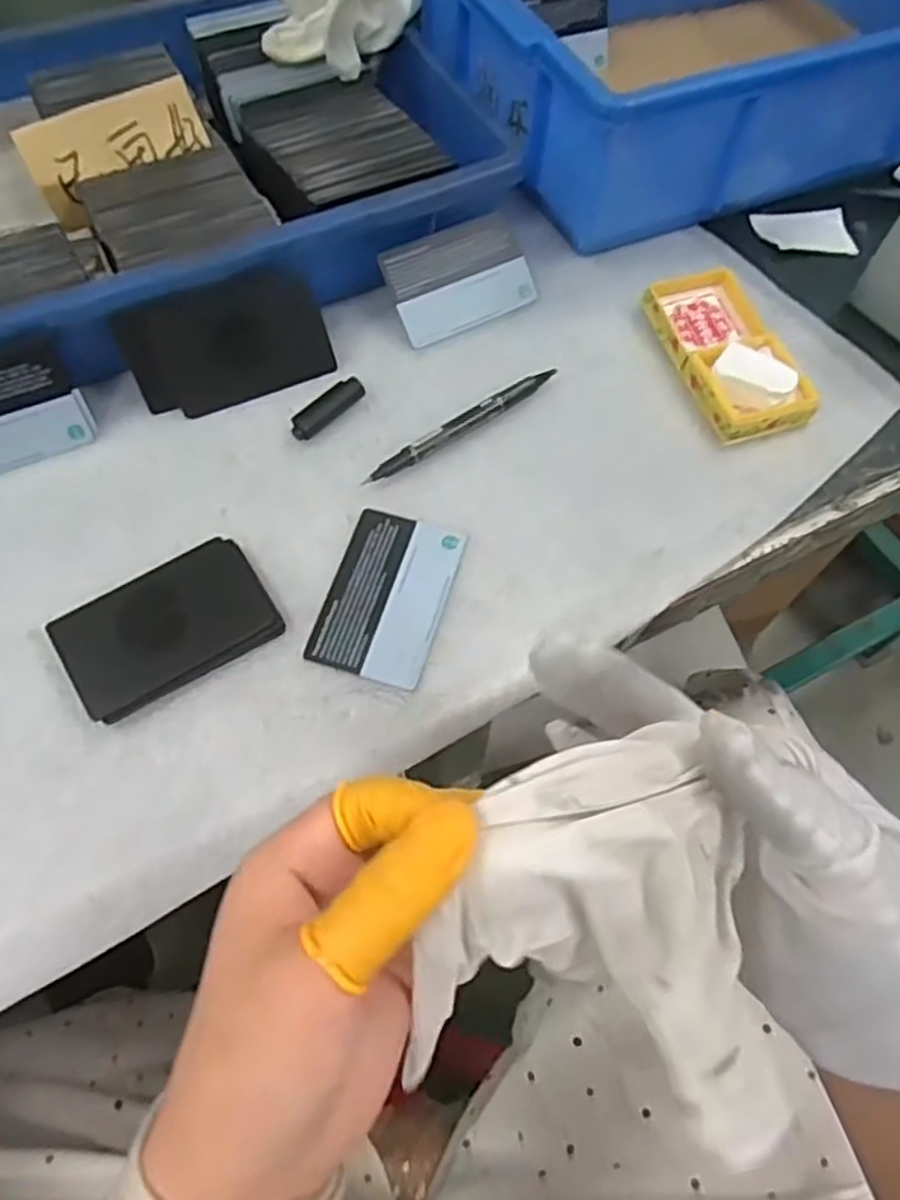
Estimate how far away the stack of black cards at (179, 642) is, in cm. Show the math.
Edges: (69, 679), (260, 580)
Real size across the line of sight ≈ 9.6 cm
Size in the image = √((260 − 69)² + (679 − 580)²) = 215 px
Focal length ≈ 760 px
Depth = focal length × real size ÷ size in the image = 760 × 9.6 ÷ 215 = 33.9 cm
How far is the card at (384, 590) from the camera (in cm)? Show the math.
Edges: (411, 520), (359, 677)
Real size across the line of sight ≈ 7.7 cm
Size in the image = √((411 − 359)² + (677 − 520)²) = 165 px
Depth = focal length × real size ÷ size in the image = 760 × 7.7 ÷ 165 = 35.5 cm
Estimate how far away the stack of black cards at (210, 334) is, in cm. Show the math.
Edges: (131, 371), (320, 308)
Real size across the line of sight ≈ 10.4 cm
Size in the image = √((320 − 131)² + (371 − 308)²) = 199 px
Depth = focal length × real size ÷ size in the image = 760 × 10.4 ÷ 199 = 39.7 cm
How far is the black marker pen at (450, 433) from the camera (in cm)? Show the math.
Edges: (366, 481), (554, 370)
Real size across the line of sight ≈ 11.5 cm
Size in the image = √((554 − 366)² + (481 − 370)²) = 218 px
Depth = focal length × real size ÷ size in the image = 760 × 11.5 ÷ 218 = 40.1 cm
